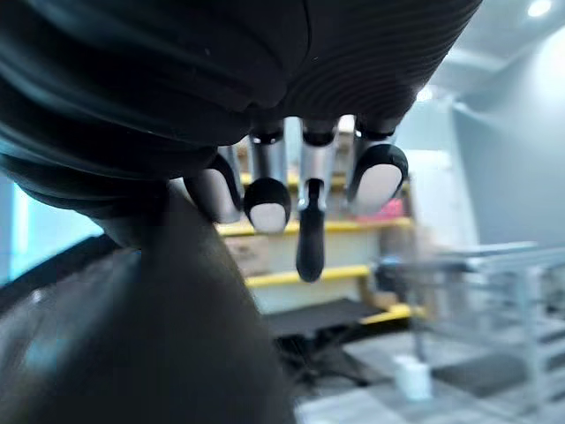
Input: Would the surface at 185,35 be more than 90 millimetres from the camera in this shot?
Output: no
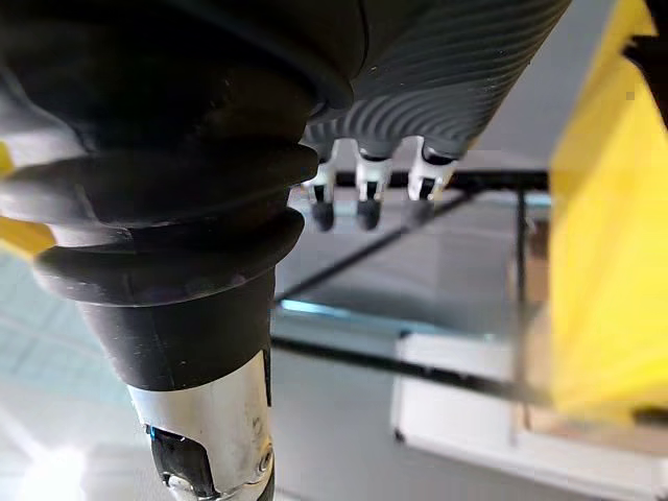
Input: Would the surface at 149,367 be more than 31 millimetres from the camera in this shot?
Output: yes
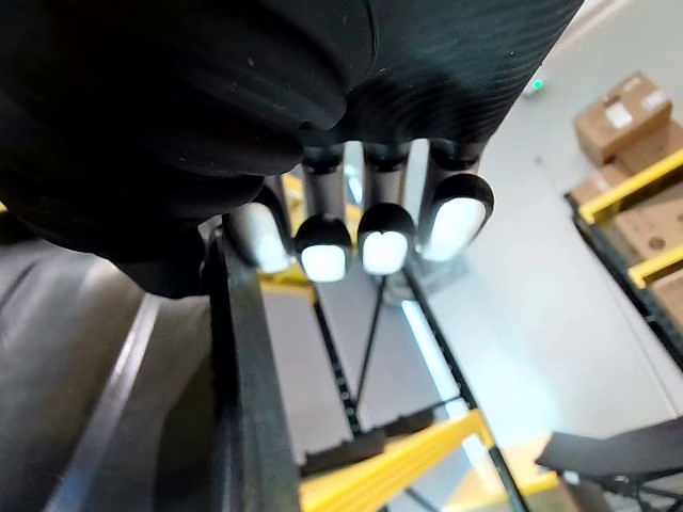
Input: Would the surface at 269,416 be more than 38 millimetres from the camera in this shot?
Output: yes
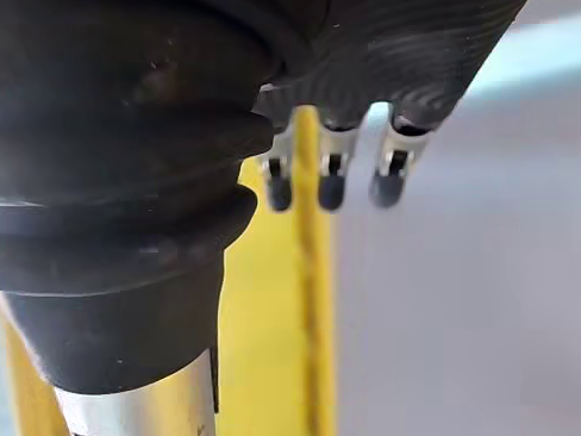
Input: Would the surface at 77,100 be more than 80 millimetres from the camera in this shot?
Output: no
